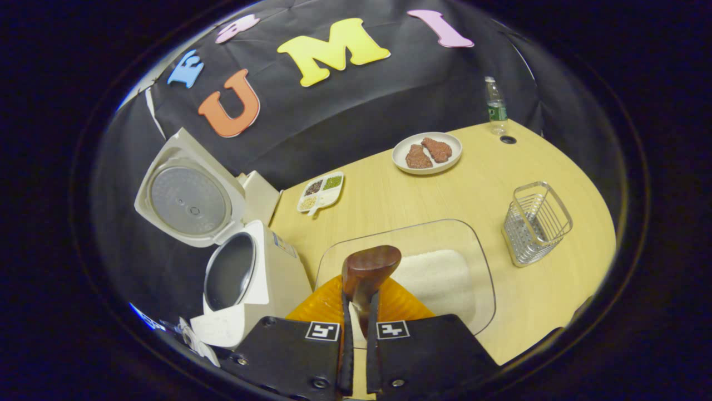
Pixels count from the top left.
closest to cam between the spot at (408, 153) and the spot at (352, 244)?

the spot at (352, 244)

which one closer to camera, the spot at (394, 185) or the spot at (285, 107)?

the spot at (394, 185)

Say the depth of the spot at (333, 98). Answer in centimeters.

52 centimeters

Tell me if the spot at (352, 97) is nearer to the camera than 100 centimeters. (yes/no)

yes

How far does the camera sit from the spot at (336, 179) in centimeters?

56 centimeters

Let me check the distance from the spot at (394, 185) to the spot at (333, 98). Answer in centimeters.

42 centimeters

